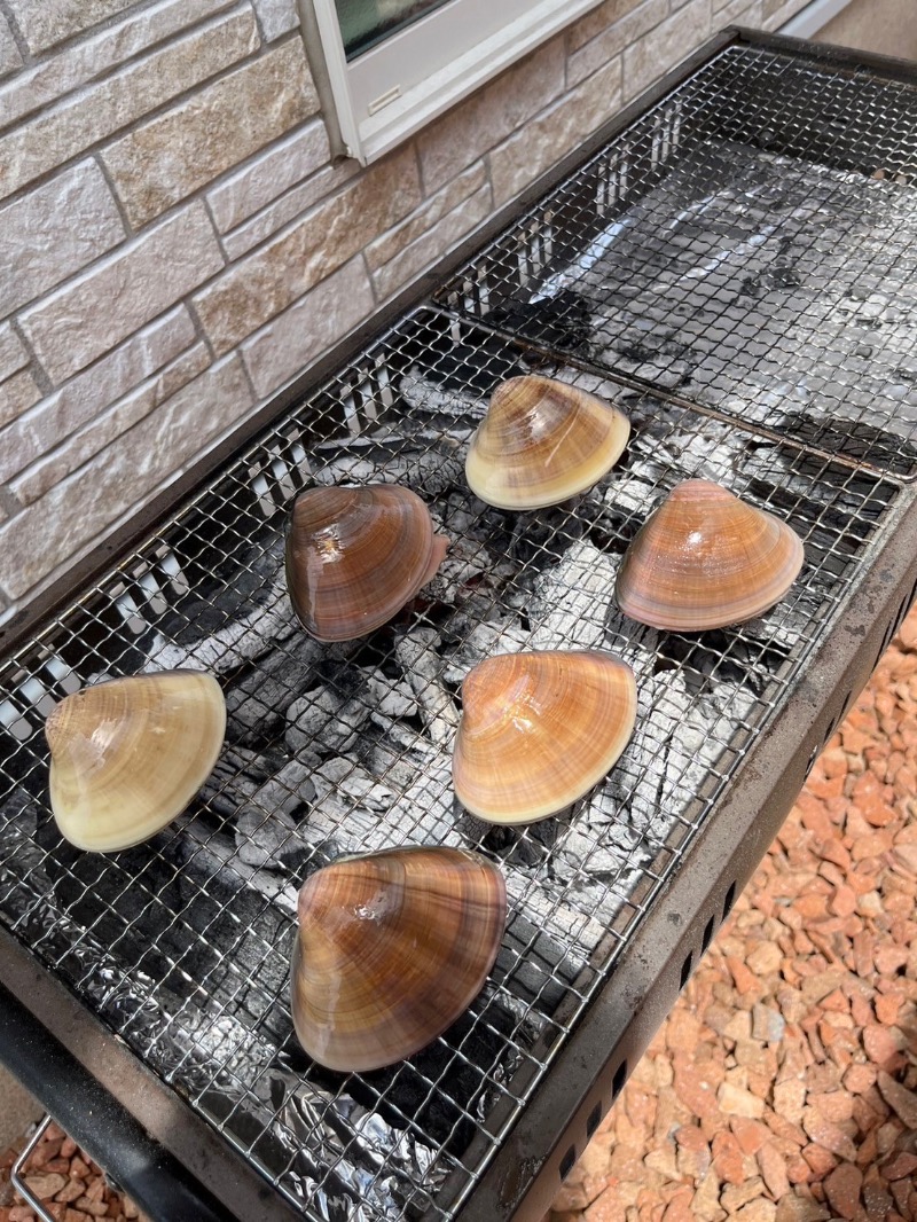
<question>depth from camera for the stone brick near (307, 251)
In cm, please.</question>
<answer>87.4</answer>
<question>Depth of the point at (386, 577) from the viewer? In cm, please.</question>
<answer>74.1</answer>
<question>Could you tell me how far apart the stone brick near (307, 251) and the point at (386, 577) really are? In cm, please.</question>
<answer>25.8</answer>
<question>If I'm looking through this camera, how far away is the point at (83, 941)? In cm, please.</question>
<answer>67.6</answer>
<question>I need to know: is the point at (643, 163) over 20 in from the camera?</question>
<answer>yes</answer>
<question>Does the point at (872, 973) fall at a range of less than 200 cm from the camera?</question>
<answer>yes</answer>
